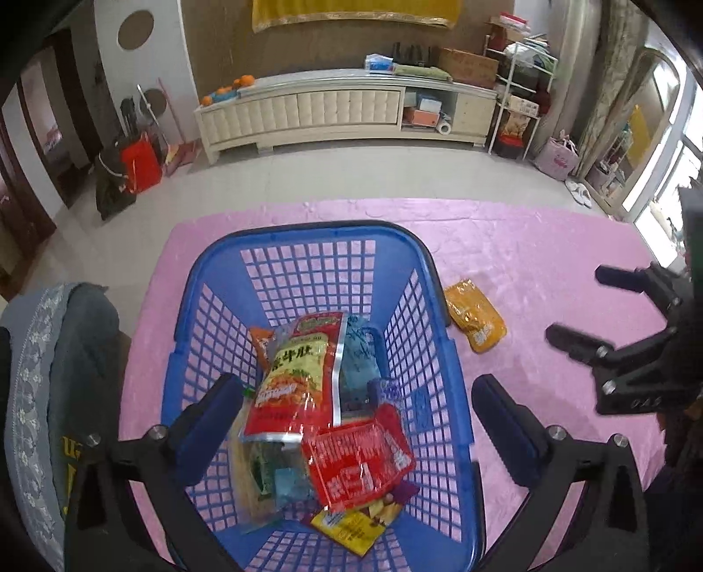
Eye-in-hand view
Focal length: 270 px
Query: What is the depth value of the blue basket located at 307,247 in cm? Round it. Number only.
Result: 20
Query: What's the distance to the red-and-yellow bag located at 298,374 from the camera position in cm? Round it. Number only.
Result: 20
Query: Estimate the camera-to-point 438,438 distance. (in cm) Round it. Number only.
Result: 15
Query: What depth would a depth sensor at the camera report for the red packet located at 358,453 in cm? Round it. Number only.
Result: 16
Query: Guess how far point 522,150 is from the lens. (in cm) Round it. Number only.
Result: 132
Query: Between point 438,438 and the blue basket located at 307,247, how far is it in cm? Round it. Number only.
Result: 17
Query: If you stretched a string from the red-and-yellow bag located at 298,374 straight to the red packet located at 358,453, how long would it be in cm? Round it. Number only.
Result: 8
